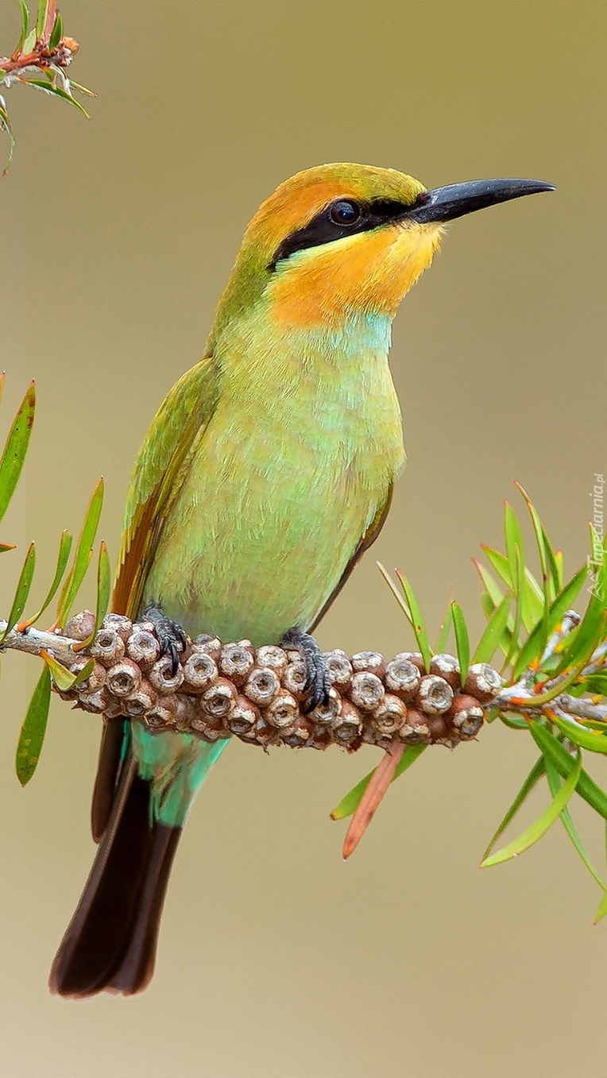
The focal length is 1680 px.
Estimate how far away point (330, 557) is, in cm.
40.3
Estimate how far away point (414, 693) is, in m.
0.301
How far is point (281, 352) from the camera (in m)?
0.401
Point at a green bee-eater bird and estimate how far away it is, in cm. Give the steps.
Location: (258, 500)
Endpoints: (77, 992), (380, 171)
Size in the image = sqrt((380 - 77)^2 + (992 - 171)^2) = 875 px
Actual size: about 21.0 cm
Depth = focal length * actual size / size in the image = 1680 * 21.0 / 875 = 40.3 cm
